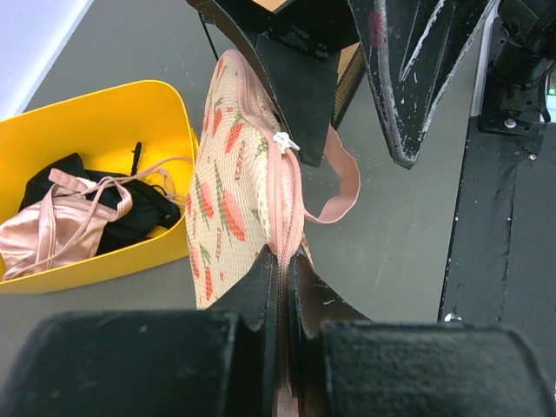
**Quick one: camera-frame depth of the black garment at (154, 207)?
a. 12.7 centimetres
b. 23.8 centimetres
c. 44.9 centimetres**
c

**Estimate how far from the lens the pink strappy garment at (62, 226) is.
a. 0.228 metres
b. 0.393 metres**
b

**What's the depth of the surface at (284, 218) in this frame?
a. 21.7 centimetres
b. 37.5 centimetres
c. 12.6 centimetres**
c

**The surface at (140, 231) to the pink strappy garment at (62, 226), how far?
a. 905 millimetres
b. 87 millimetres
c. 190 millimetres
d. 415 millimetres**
b

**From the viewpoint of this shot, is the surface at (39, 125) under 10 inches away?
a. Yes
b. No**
b

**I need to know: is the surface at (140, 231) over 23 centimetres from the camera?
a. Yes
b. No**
a

